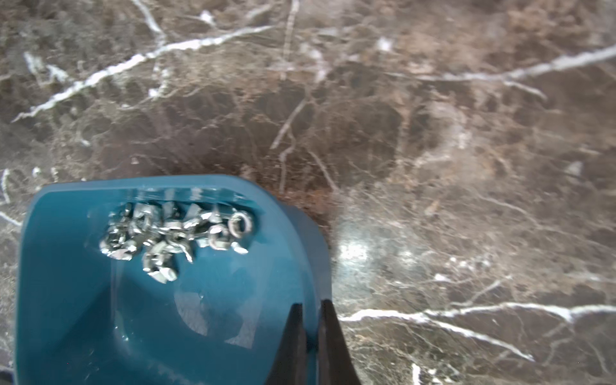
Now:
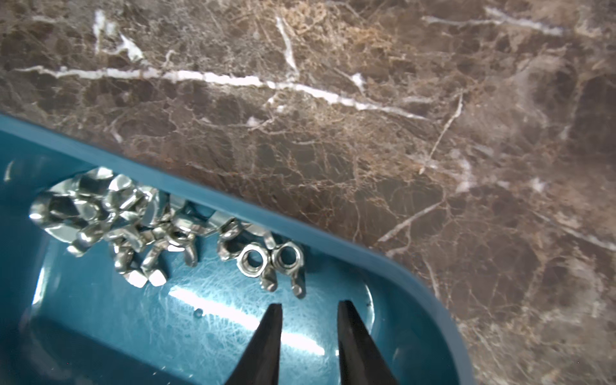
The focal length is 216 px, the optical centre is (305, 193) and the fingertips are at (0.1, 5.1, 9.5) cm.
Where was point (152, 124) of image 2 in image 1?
[98, 124]
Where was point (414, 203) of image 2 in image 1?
[286, 107]
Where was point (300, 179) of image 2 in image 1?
[201, 123]
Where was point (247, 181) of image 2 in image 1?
[170, 140]
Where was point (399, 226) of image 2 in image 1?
[281, 131]
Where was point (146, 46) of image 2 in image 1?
[65, 65]
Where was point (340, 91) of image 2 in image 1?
[198, 35]
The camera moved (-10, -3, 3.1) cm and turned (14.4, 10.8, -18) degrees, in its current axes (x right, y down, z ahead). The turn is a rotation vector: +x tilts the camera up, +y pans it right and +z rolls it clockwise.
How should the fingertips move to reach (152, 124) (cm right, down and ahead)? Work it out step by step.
Same point in image 1: (98, 124)
Lens distortion: small
Corrected for the turn = (98, 124) rotated by (-14.4, -10.8, 18) degrees = (59, 99)
Shift in x = 59 - 152 = -93 px
Pixels from centre = 59 - 305 = -246 px
Depth = (focal length × move right - pixels from centre × move ahead) / shift = (216 × (-10) - (-246) × 3.1) / (-93) = (-2160 - (-762.6)) / (-93) = -1397.4 / (-93) = 15.0 cm
Right of the camera ≈ -10.6 cm
Down from the camera ≈ -4.5 cm
From the fingertips = (right, down, depth) - fingertips = (-10.6, -4.5, 15.0) - (0.1, 5.1, 9.5) = (-10.7, -9.6, 5.5) cm
Between the fingers? no
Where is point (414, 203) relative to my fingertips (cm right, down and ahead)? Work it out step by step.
Same point in image 1: (286, 107)
Lens distortion: small
Corrected for the turn = (286, 107) rotated by (-14.4, -10.8, 18) degrees = (265, 156)
Shift in x = 265 - 414 = -149 px
Pixels from centre = 265 - 305 = -40 px
Depth = (focal length × move right - pixels from centre × move ahead) / shift = (216 × (-10) - (-40) × 3.1) / (-149) = (-2160 - (-124)) / (-149) = -2036 / (-149) = 13.7 cm
Right of the camera = (x - centre x) × depth / focal length = (414 - 305) × 13.7 / 216 = 6.9 cm
Down from the camera = (y - centre y) × depth / focal length = (203 - 193) × 13.7 / 216 = 0.6 cm
From the fingertips = (right, down, depth) - fingertips = (6.9, 0.6, 13.7) - (0.1, 5.1, 9.5) = (6.8, -4.5, 4.2) cm
Between the fingers? no
